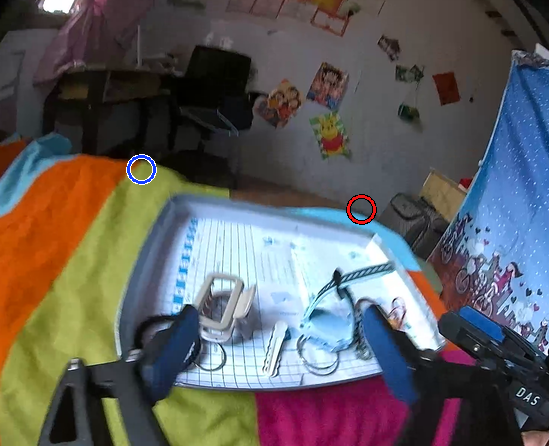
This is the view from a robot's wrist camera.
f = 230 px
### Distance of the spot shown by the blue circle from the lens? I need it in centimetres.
40.5 centimeters

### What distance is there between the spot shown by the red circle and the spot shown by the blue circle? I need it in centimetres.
214.9 centimeters

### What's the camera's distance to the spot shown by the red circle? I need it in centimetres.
222.7 centimeters

